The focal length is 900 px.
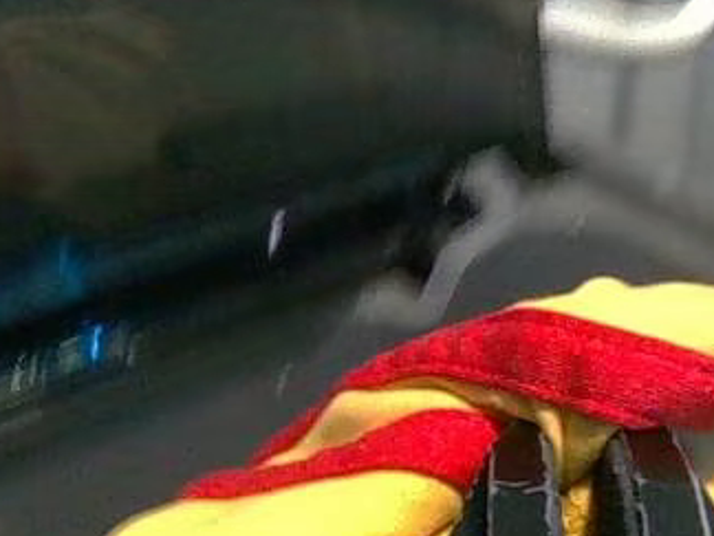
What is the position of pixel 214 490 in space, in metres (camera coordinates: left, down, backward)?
(0.018, 0.029, -0.117)

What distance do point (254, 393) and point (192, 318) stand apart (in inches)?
1.13

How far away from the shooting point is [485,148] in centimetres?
30.8

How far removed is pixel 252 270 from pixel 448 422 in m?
0.178

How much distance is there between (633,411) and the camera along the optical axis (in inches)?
3.84

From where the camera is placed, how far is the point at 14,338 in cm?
25.3

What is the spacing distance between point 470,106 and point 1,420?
175 mm

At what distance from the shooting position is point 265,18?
0.877 feet

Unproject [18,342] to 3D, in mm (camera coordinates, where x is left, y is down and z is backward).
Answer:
(91, 21, -253)

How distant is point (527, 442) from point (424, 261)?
18.7 centimetres

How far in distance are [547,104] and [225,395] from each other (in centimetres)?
15.3

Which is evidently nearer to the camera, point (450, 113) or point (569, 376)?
point (569, 376)

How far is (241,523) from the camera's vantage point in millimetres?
105

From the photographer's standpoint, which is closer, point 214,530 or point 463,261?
point 214,530

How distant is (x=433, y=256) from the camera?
28.4 centimetres

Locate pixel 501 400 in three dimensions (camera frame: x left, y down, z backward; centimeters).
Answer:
(-1.7, 1.6, -10.5)

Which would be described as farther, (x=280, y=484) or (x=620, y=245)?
(x=620, y=245)

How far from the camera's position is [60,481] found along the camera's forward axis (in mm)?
251

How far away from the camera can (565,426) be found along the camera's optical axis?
10.1cm

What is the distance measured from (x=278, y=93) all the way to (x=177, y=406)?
0.098 metres

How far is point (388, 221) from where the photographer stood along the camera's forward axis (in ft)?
0.957
